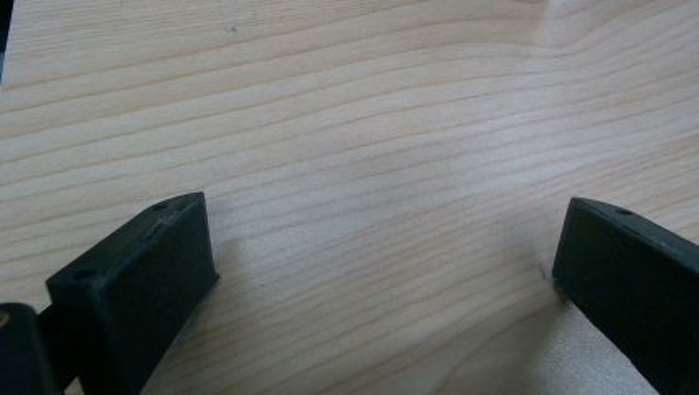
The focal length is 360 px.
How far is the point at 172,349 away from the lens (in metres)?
0.089

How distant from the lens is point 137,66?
0.128 metres

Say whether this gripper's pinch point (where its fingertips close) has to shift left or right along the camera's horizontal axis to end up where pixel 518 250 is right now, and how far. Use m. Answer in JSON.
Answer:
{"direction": "right", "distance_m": 0.038}

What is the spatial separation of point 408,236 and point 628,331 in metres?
0.053

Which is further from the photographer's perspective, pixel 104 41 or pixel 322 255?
pixel 104 41

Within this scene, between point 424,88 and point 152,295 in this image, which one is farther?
point 424,88

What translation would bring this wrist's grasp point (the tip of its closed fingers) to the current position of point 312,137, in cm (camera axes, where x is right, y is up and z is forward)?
(-2.2, 2.7, 0.3)

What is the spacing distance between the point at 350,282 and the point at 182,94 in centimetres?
8.6

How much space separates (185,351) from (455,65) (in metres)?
0.125

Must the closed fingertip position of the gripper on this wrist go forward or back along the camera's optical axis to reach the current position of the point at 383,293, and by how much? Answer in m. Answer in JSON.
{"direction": "back", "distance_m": 0.018}

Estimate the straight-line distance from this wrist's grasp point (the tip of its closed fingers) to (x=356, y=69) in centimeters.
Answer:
5.6

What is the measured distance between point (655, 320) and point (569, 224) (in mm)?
24

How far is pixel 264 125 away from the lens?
0.118 metres

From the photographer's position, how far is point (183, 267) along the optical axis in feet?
0.240

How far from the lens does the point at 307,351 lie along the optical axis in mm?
90

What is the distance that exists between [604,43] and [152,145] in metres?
0.167

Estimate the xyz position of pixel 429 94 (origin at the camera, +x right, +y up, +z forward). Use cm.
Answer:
(2.8, 3.6, 12.4)

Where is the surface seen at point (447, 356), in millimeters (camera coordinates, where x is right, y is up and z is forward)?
(24, -40, 89)

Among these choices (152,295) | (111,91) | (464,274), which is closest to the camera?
(152,295)

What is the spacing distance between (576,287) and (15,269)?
144 mm

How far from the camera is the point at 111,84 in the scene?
0.408 feet

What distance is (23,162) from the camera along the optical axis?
111mm

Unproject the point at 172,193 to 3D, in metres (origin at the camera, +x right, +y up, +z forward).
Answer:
(-0.053, 0.001, 0.107)

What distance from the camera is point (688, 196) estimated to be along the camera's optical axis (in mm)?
108

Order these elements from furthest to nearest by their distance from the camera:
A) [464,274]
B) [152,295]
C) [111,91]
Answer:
[111,91] > [464,274] > [152,295]

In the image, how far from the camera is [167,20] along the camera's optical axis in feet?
0.453
